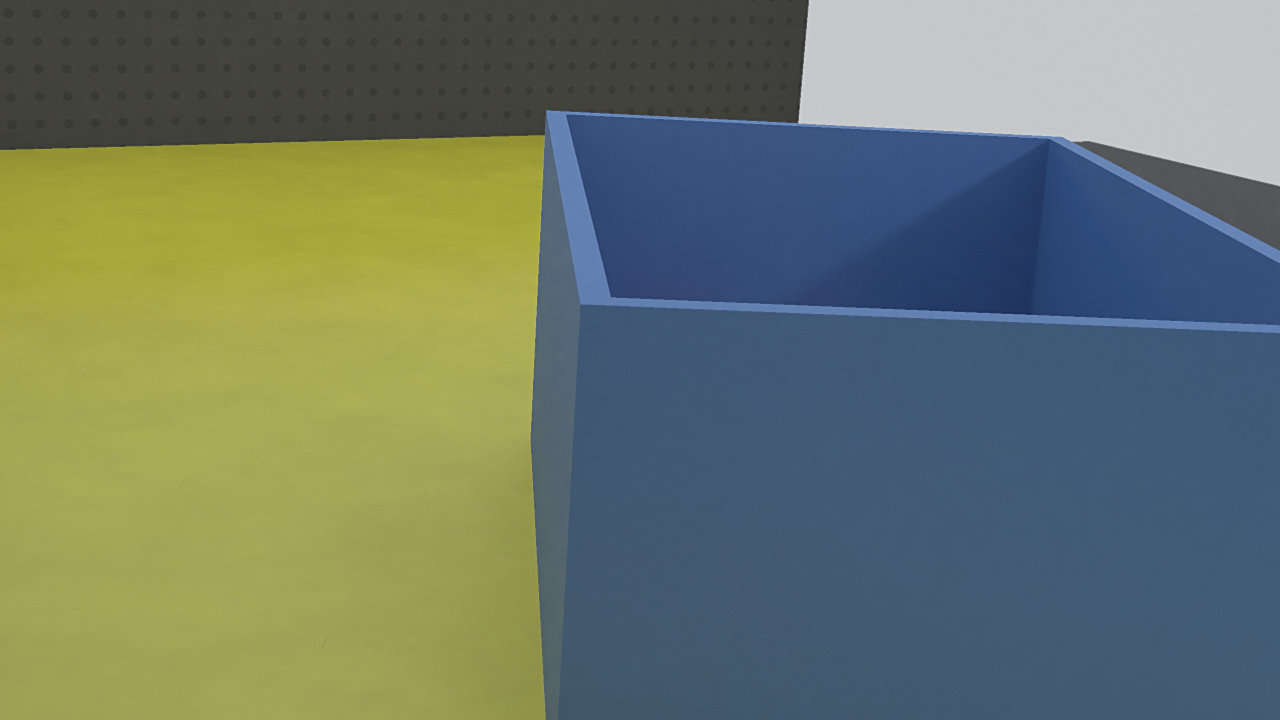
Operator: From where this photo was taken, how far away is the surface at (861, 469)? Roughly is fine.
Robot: 0.53 m.
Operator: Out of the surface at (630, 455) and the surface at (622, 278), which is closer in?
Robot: The surface at (630, 455).
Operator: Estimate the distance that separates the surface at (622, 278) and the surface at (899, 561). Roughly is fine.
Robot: 0.38 m.
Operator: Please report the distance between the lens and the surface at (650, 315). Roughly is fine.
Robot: 0.51 m.
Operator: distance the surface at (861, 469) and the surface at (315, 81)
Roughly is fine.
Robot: 1.30 m.
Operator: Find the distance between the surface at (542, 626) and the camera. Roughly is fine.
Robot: 0.68 m.
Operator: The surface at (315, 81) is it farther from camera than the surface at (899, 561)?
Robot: Yep.
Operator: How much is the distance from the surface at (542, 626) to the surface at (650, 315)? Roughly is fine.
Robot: 0.21 m.
